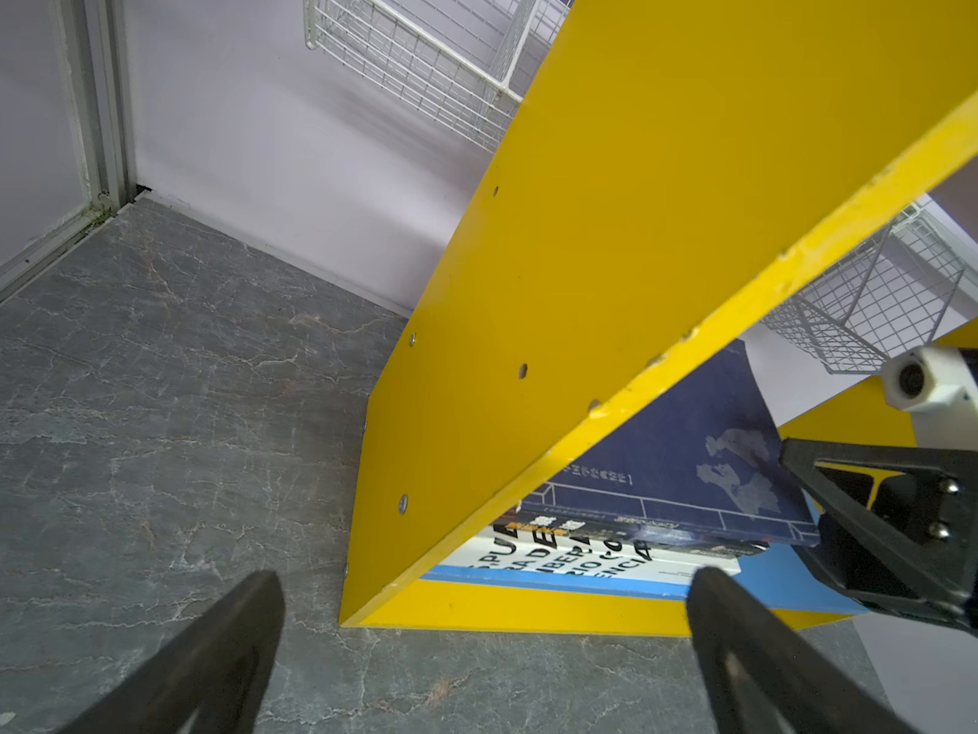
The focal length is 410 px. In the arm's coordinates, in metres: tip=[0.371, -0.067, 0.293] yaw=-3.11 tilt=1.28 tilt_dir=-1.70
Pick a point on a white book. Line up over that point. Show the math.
White book: at (500, 548)
Spot straight below the gripper: (271, 730)
Offset right in the picture ≈ 0.069 m
Offset up in the picture ≈ 0.059 m
Picture right, in the arm's axes = (cos(yaw), sin(yaw)) = (cos(-3.11), sin(-3.11)) = (-1.000, -0.032)
Picture up, in the arm's axes = (-sin(yaw), cos(yaw)) = (0.032, -1.000)
Move = offset right × picture right + offset up × picture up = 0.069 × (-1.000, -0.032) + 0.059 × (0.032, -1.000) = (-0.067, -0.061) m
New position = tip + move = (0.371, -0.067) + (-0.067, -0.061) = (0.304, -0.128) m
Distance to move = √((-0.067)² + (-0.061)²) = 0.091 m
Lined up before moving (within 0.02 m)? 0.091 ≥ 0.02, so no
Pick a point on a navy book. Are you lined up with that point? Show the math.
Navy book: at (684, 478)
Spot straight below the gripper: (271, 730)
Offset right in the picture ≈ 0.142 m
Offset up in the picture ≈ 0.082 m
Picture right, in the arm's axes = (cos(yaw), sin(yaw)) = (cos(-3.11), sin(-3.11)) = (-1.000, -0.032)
Picture up, in the arm's axes = (-sin(yaw), cos(yaw)) = (0.032, -1.000)
Move = offset right × picture right + offset up × picture up = 0.142 × (-1.000, -0.032) + 0.082 × (0.032, -1.000) = (-0.139, -0.087) m
New position = tip + move = (0.371, -0.067) + (-0.139, -0.087) = (0.232, -0.154) m
Distance to move = √((-0.139)² + (-0.087)²) = 0.164 m
Lined up (within 0.02 m)? 0.164 ≥ 0.02, so no
